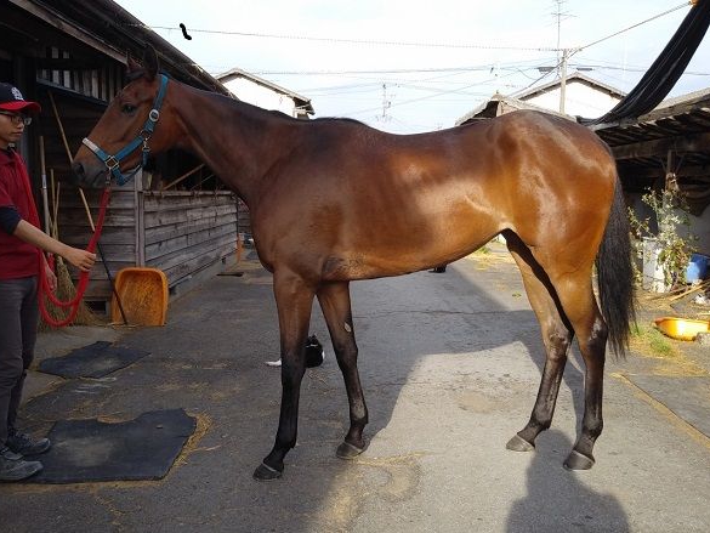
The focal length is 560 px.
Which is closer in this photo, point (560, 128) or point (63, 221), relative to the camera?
point (560, 128)

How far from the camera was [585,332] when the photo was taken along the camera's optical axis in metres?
3.13

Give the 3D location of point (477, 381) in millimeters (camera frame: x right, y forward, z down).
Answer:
(978, 4470, 920)

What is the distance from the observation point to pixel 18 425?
3.44 metres

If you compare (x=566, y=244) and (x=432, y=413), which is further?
(x=432, y=413)

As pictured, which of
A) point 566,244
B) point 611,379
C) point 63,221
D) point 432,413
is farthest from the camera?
point 63,221

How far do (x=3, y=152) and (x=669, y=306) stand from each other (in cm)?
807

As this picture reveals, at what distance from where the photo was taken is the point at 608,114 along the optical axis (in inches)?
322

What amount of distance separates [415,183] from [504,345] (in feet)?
10.2

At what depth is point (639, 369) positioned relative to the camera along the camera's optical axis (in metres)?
4.86

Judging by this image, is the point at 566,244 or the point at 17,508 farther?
the point at 566,244

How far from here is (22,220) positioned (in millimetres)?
2595

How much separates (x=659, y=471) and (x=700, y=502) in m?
0.32

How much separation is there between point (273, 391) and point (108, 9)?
11.2ft

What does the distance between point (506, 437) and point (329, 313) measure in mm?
1318

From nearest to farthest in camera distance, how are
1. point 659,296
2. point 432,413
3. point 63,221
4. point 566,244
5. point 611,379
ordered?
point 566,244 → point 432,413 → point 611,379 → point 63,221 → point 659,296

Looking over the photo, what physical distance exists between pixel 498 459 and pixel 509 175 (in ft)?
5.13

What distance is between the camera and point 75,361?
4.77 m

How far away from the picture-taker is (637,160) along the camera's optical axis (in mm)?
10882

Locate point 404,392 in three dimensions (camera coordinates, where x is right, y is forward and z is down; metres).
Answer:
(0.37, 4.19, 0.95)

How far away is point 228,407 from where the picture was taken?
12.6 ft

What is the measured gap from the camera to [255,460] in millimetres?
3060

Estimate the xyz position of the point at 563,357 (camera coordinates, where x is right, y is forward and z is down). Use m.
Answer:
(1.29, 3.47, 0.56)
